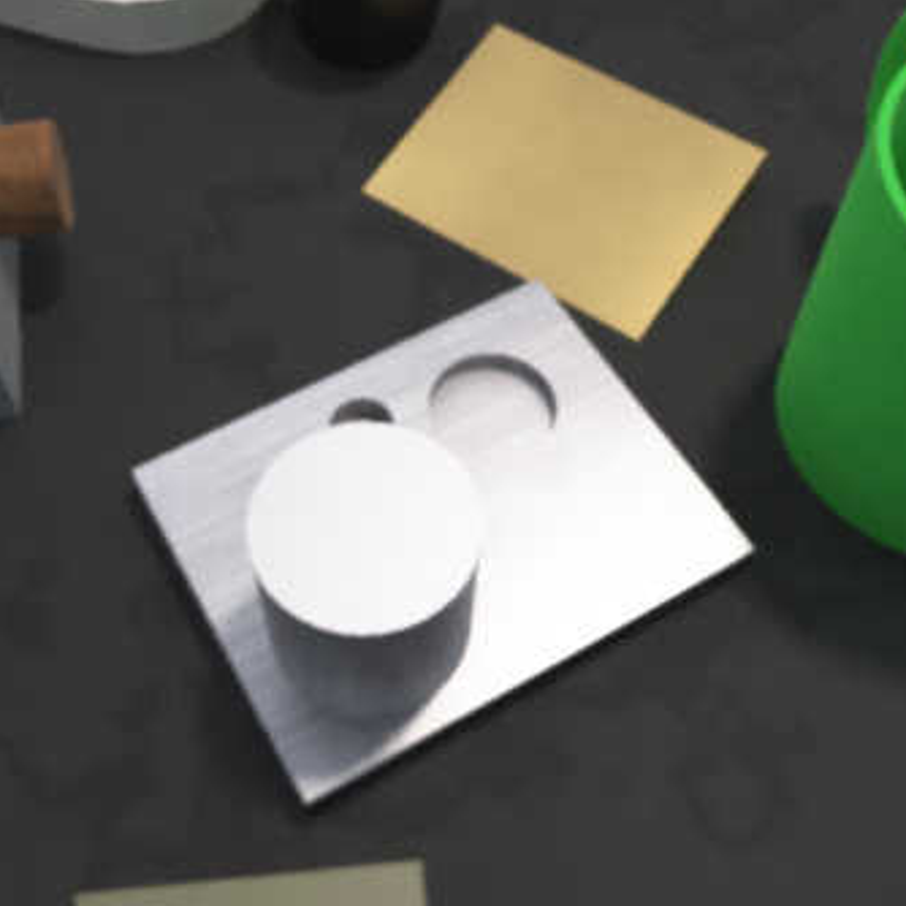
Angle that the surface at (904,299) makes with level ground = 89°
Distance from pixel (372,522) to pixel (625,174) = 163 mm
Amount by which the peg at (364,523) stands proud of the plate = 48 mm
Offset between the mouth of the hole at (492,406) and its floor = 6 mm
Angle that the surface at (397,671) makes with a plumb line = 0°
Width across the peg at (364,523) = 47 mm
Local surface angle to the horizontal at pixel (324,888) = 2°
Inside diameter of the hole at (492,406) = 33 mm
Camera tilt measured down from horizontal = 60°
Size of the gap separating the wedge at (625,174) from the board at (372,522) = 4 mm
